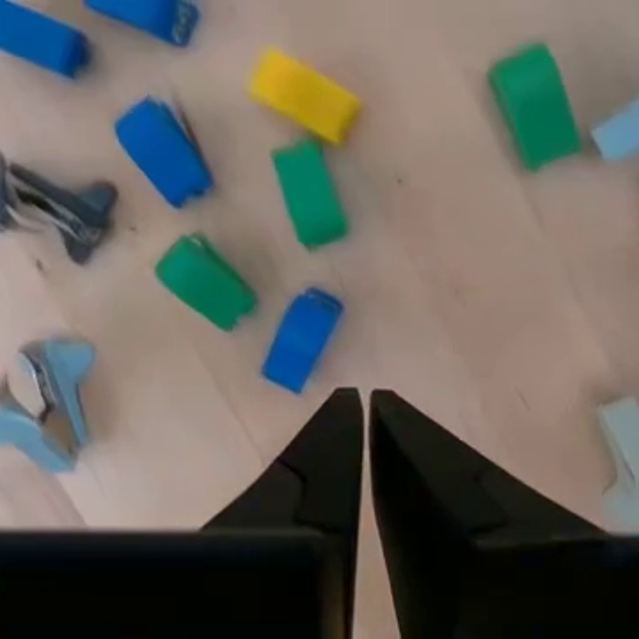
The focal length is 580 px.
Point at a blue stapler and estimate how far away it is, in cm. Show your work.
Position in the image: (158, 142)
Edges: (131, 109), (201, 194)
Size in the image = √((201 - 131)² + (194 - 109)²) = 110 px
Physical size ≈ 3.8 cm
Distance from the camera = focal length × physical size / size in the image = 580 × 3.8 / 110 = 20.0 cm
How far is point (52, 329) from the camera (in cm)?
25.1
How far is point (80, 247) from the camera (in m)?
0.239
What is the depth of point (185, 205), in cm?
22.9
